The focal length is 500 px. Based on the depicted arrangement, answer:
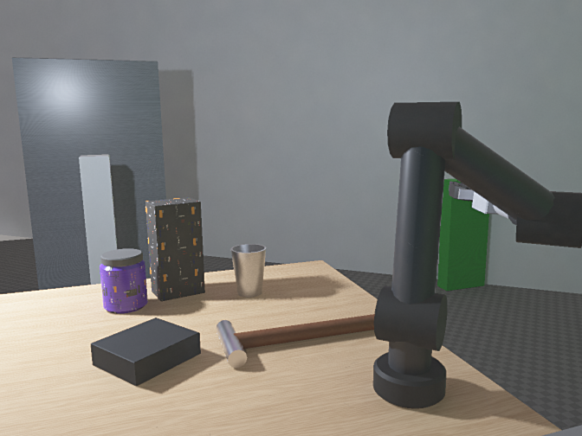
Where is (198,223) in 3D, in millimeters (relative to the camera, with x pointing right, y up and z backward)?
(-176, -11, -966)

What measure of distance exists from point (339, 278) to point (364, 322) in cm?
27.8

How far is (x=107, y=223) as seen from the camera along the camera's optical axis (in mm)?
2629

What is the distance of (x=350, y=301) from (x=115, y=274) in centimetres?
42.3

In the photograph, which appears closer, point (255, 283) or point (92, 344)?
point (92, 344)

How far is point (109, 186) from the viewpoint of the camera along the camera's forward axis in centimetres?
259.8

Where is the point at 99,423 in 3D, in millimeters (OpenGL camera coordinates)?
(-218, -234, -577)

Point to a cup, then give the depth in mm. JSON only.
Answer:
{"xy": [248, 268], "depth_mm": 951}

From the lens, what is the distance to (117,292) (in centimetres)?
88.5

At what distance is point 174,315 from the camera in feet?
2.912

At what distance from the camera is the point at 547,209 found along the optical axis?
59.9cm

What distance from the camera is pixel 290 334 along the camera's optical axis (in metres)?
0.761

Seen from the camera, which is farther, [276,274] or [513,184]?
[276,274]

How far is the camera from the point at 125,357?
2.167ft

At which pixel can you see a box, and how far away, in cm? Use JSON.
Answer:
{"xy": [175, 247], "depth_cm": 95.0}

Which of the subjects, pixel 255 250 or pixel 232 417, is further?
pixel 255 250

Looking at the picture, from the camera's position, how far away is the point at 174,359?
2.300 feet

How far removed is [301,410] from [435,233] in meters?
0.262

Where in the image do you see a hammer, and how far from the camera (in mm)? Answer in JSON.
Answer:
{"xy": [284, 335], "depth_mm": 758}

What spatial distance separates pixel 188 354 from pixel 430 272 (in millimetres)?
361
